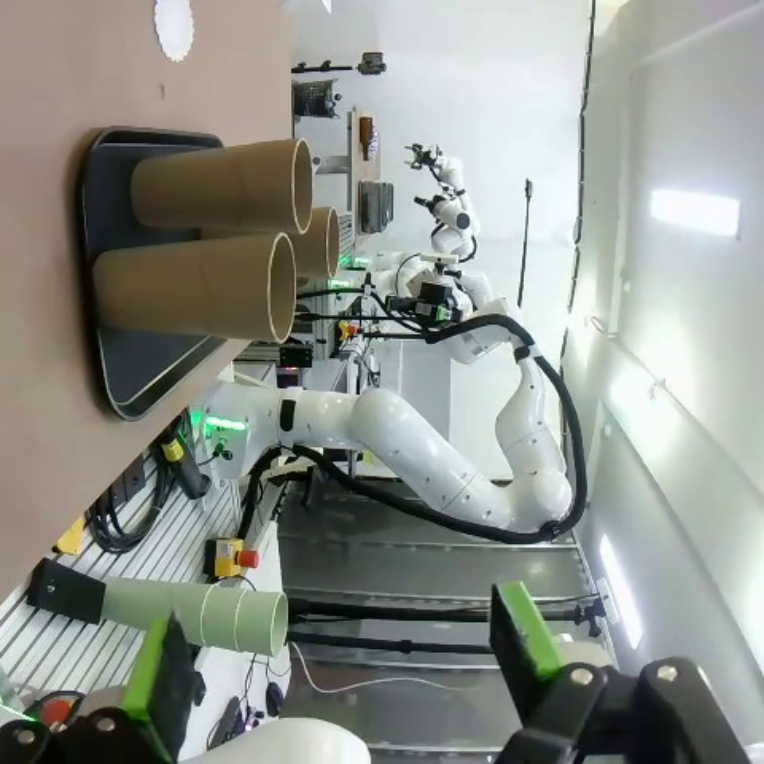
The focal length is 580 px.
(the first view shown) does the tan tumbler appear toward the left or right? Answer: left
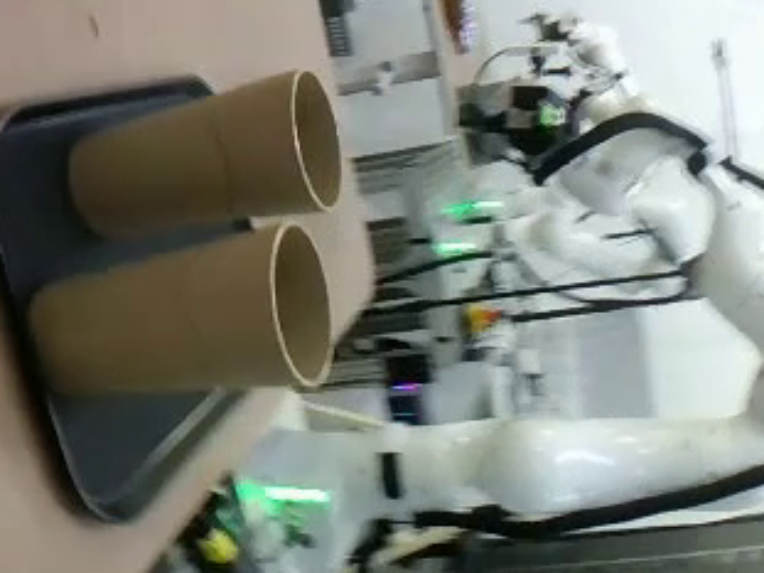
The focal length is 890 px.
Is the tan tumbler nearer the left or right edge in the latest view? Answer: left
